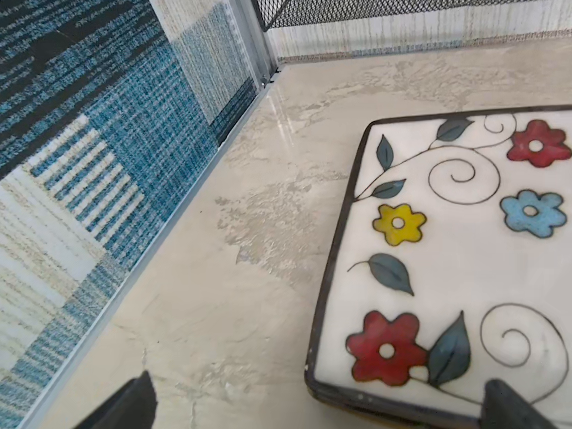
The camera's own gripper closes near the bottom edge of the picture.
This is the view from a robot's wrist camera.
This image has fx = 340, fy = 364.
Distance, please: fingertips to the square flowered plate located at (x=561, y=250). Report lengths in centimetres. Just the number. 16.8
